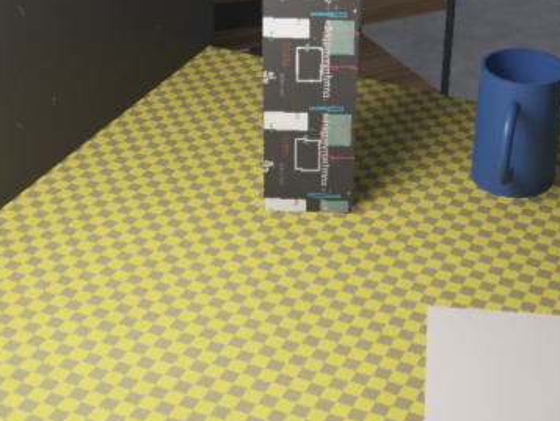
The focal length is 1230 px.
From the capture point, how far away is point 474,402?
80.1 centimetres

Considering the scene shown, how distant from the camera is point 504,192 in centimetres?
102.0

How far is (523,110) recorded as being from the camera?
0.978 m

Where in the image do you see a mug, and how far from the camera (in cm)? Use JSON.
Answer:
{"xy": [518, 121], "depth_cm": 98.4}

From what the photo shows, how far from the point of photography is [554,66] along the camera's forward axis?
39.87 inches

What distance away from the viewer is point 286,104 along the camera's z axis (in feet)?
3.119

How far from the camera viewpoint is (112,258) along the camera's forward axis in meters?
0.945

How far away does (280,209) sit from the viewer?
1.002 m

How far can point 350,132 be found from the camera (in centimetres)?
96.0

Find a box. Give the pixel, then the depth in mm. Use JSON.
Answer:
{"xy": [309, 85], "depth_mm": 941}

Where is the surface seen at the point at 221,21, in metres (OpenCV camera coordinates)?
(-0.081, -0.263, 1.706)

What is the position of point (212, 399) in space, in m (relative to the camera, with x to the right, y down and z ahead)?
(-0.044, 0.123, 0.807)
